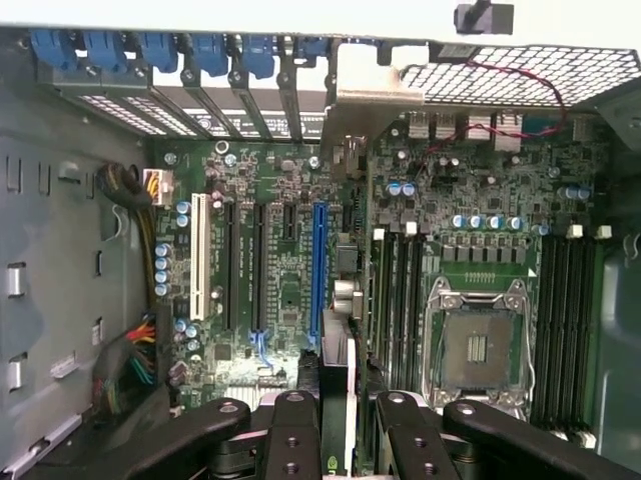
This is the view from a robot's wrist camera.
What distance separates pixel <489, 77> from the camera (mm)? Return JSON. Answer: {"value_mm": 193}
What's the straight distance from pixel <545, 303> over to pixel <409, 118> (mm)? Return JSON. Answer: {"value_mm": 163}
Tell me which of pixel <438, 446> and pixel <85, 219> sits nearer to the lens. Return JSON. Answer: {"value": "pixel <438, 446>"}
